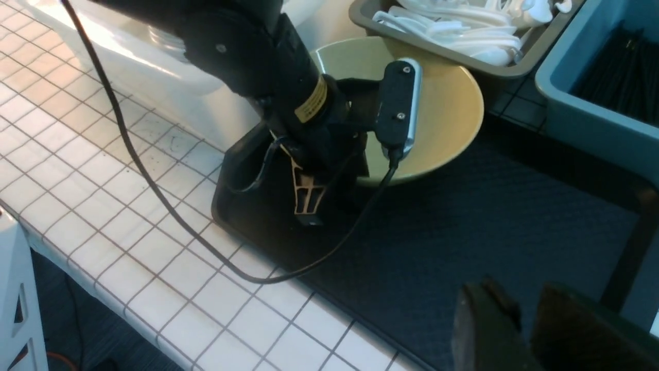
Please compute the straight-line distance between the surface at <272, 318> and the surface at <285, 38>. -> About 0.262 metres
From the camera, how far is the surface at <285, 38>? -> About 0.307 metres
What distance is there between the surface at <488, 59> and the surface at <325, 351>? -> About 0.355 metres
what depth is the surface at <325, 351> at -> About 0.424 metres
